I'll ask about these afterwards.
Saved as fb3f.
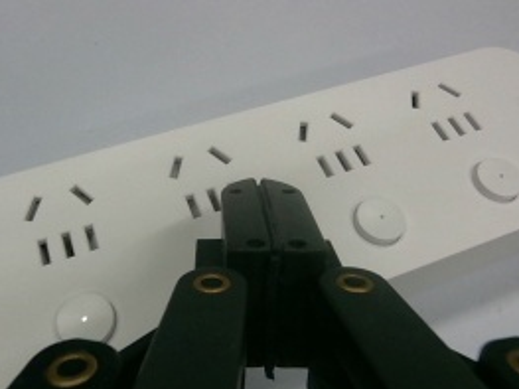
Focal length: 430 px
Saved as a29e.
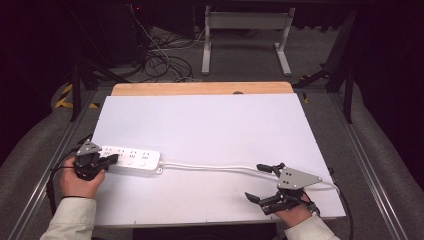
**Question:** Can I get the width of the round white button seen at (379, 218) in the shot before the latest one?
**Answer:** 1.5cm

